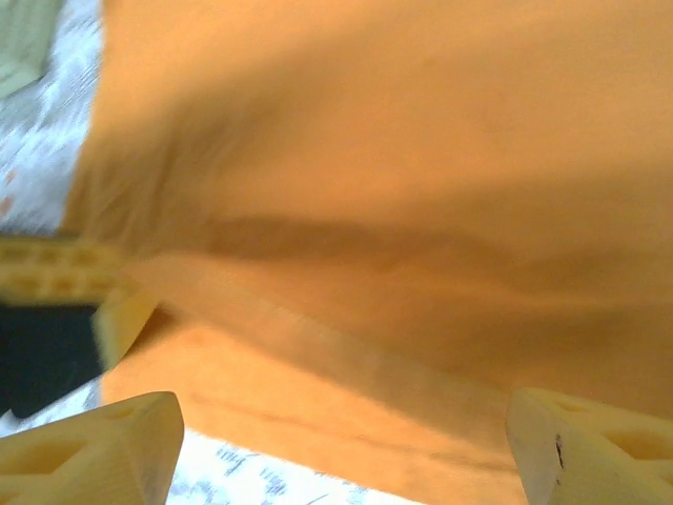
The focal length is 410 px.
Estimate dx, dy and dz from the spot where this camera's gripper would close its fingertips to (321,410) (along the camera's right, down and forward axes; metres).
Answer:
(-0.010, 0.044, 0.112)

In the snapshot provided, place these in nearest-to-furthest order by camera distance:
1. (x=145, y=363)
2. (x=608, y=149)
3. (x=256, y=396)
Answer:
1. (x=608, y=149)
2. (x=256, y=396)
3. (x=145, y=363)

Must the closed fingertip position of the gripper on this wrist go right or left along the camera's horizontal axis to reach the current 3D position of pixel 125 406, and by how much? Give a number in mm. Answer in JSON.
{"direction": "left", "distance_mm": 45}

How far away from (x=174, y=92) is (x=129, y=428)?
0.325 meters

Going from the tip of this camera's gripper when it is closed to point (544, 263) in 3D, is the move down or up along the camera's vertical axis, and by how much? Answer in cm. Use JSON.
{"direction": "up", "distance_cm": 3.1}

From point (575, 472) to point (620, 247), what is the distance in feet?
0.381

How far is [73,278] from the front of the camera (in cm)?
15.4

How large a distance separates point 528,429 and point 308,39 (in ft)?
0.854

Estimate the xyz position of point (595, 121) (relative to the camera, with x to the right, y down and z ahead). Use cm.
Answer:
(10.6, -5.4, 16.9)

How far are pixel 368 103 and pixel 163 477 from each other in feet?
0.665

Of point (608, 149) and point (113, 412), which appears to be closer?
point (113, 412)

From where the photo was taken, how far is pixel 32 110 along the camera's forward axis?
48.4 centimetres

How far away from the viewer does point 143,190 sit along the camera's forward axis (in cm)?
32.6

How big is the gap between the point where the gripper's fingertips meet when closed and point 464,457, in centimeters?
10.2

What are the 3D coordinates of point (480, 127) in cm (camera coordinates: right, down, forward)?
(6.7, -5.9, 19.4)

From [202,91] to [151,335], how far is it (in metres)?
0.186

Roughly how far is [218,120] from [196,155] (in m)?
0.030

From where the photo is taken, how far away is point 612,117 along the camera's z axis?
166mm

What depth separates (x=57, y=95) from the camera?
1.501 ft

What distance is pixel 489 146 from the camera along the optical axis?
190 mm

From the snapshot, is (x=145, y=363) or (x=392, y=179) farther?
(x=145, y=363)

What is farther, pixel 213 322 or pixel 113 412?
pixel 213 322

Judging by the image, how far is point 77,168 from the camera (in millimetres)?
393

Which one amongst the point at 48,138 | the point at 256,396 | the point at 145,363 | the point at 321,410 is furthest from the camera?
the point at 48,138

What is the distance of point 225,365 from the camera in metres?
0.244

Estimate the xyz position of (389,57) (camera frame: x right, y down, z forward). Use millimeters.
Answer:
(28, -110, 230)

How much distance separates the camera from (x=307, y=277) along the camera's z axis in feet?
0.744
